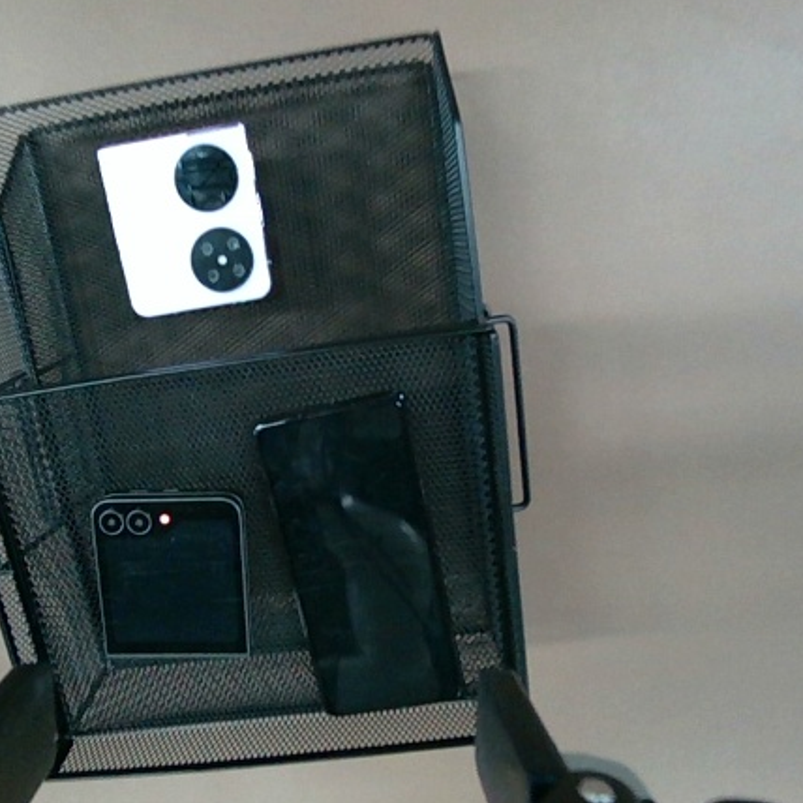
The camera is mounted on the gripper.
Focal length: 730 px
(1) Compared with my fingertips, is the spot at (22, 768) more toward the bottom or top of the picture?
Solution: The spot at (22, 768) is nearer the bottom of the picture than the fingertips.
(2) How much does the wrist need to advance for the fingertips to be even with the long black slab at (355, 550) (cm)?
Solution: Still 17.5 centimeters.
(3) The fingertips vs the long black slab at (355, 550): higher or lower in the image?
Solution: In the image, the fingertips appear lower than the long black slab at (355, 550).
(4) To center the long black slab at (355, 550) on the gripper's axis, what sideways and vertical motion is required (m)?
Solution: You'd move 0.029 meters to the right and 0.020 meters down.
